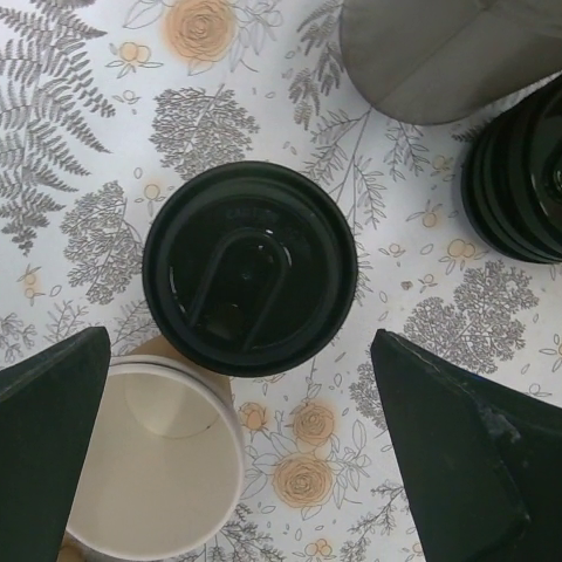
[request] How far sideways must you move the gripper to be aligned with the coffee cup seen at (158, 488)? Reply in plain English.
[reply] About 0.042 metres to the left.
[request] How far away from the viewer does the coffee cup seen at (158, 488) sit? Reply in plain English.
[reply] Estimated at 0.229 metres.
